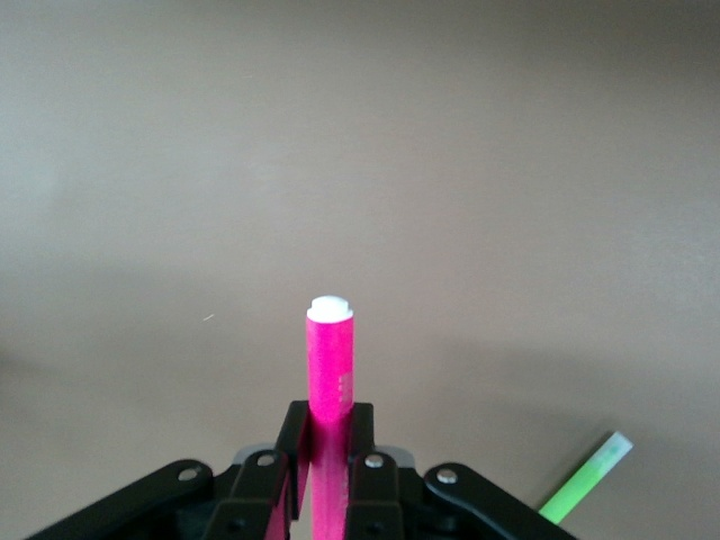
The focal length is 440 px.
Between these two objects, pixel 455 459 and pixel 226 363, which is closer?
pixel 455 459

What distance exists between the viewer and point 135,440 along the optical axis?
0.414m

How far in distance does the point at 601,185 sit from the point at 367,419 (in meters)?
0.303

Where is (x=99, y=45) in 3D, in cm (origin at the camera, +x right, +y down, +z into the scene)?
(-24.6, -21.1, 40.3)

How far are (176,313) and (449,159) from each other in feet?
0.926

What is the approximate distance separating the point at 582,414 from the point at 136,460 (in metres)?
0.408

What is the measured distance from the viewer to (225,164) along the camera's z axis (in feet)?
1.282

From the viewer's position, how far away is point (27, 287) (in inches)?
16.69

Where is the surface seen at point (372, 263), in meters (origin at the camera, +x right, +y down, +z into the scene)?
(0.009, -0.007, 0.376)

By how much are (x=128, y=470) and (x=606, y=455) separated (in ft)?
1.416

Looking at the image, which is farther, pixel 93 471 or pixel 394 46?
pixel 93 471

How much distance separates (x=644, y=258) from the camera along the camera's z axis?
0.346 meters

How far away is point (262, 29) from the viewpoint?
0.381 metres

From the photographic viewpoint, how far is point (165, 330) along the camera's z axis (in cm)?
40.5

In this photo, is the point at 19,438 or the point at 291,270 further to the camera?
the point at 19,438

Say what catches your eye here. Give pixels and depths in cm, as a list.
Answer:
- green pen [584,478]: 35.1 cm

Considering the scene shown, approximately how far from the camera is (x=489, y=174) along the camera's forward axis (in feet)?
1.180

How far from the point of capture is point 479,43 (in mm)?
356
